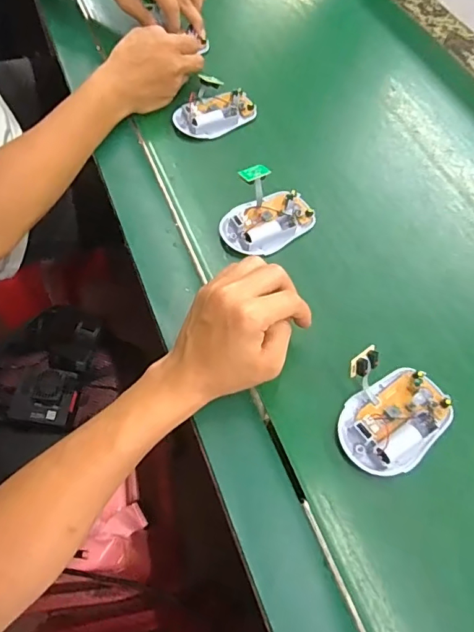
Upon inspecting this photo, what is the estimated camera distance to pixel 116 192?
0.478 metres

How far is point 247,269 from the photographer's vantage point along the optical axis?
0.370 m

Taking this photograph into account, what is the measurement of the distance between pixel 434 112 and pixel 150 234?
0.359m

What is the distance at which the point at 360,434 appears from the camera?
1.279 ft

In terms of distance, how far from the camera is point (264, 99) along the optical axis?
22.59 inches

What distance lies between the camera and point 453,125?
21.74 inches

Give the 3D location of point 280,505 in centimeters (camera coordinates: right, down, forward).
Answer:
(2.9, 13.5, 37.1)

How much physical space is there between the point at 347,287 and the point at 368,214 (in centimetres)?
8.5

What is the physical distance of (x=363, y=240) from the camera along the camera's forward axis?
477 mm

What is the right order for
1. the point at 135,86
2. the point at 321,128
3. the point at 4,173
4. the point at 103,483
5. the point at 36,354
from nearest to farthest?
the point at 103,483 → the point at 4,173 → the point at 135,86 → the point at 321,128 → the point at 36,354

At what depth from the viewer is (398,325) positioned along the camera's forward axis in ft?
1.475

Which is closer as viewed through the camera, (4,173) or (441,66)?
(4,173)

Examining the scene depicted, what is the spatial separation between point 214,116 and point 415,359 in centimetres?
32.9

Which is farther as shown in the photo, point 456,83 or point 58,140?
point 456,83

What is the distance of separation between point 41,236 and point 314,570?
0.562 metres

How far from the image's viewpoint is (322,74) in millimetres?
591

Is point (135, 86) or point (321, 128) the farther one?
point (321, 128)

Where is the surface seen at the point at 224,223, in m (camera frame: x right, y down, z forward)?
(-0.014, -0.093, 0.471)

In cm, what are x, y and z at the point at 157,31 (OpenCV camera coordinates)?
(-9.1, -32.3, 51.2)

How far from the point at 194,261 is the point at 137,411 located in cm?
16.2

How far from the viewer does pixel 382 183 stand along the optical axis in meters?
0.517

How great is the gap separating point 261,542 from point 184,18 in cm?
58.9

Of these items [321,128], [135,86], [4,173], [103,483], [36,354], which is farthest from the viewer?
[36,354]
